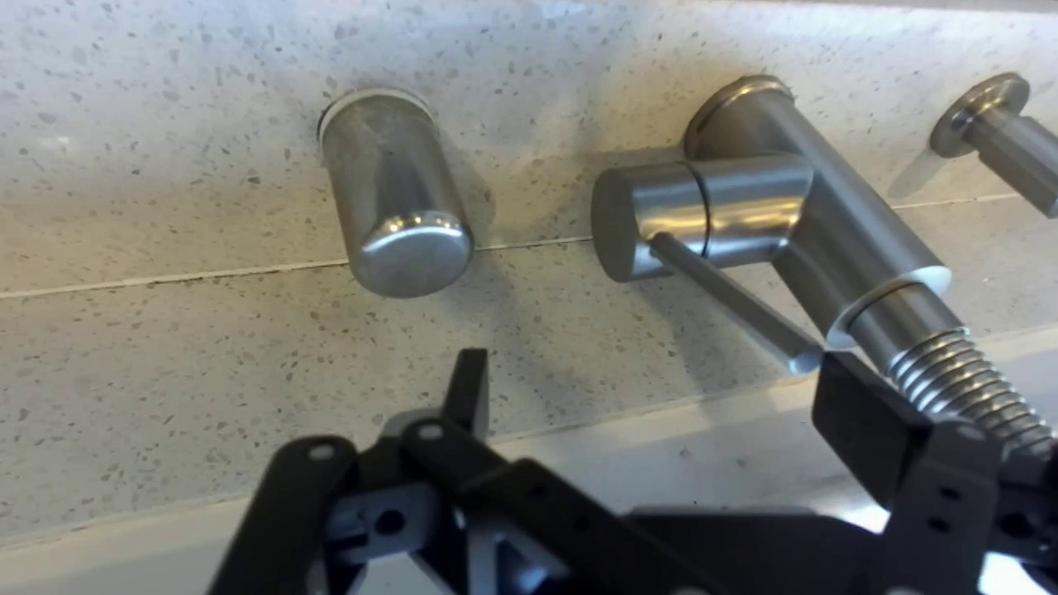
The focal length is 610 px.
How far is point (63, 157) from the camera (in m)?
0.207
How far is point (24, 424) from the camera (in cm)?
21.2
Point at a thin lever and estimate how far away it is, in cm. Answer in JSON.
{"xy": [732, 302], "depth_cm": 18.5}
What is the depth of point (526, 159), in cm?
26.9
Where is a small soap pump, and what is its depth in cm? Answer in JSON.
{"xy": [996, 136], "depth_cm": 32.8}
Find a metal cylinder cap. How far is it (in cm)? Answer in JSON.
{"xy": [397, 193], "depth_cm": 19.7}
